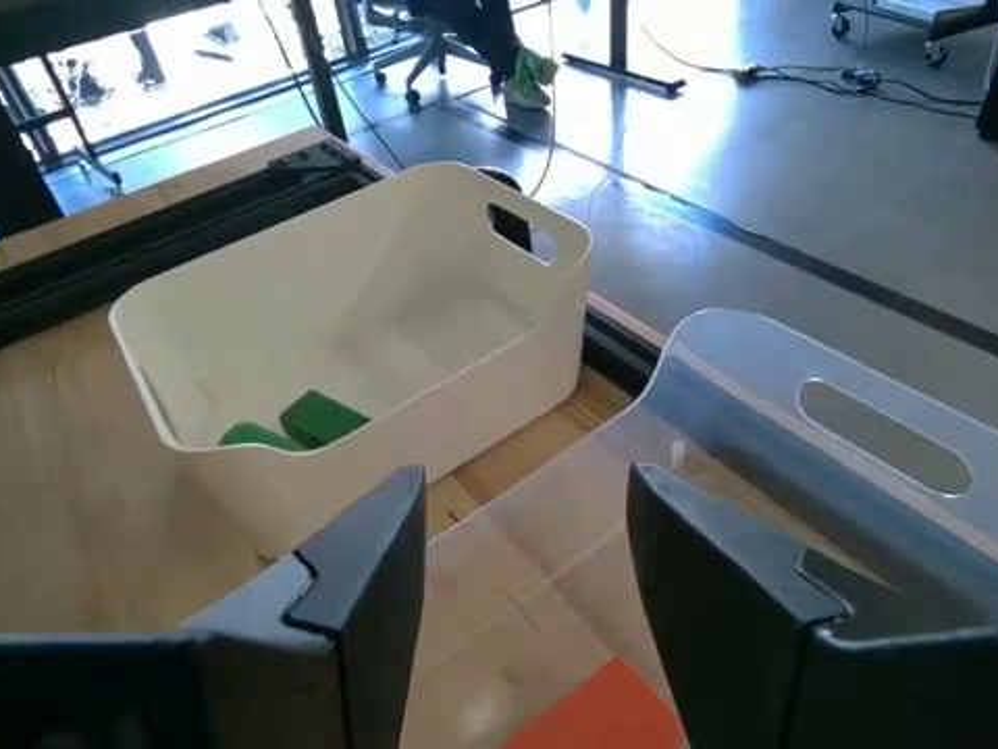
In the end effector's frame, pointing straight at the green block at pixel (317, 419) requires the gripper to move down.
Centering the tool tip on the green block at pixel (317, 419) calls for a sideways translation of 9 cm to the left.
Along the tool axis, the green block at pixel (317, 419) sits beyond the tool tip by 20 cm.
